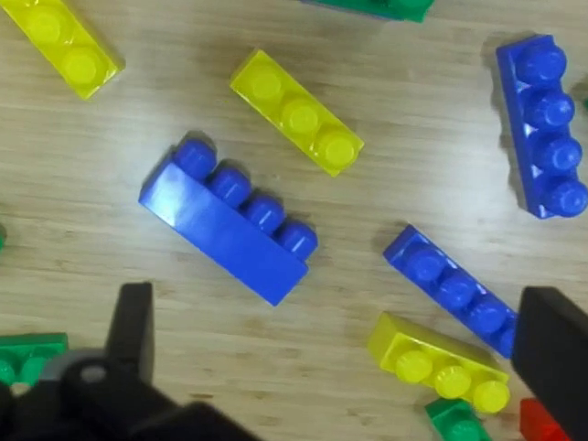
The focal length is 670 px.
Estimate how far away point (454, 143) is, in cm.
48.7
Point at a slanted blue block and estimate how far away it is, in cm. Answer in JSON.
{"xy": [415, 255], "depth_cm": 47.5}
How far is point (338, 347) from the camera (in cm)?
52.8
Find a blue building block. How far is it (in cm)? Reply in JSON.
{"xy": [196, 191], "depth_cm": 46.3}
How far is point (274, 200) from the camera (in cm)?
49.4
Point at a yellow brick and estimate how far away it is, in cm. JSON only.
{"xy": [264, 84], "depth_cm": 41.6}
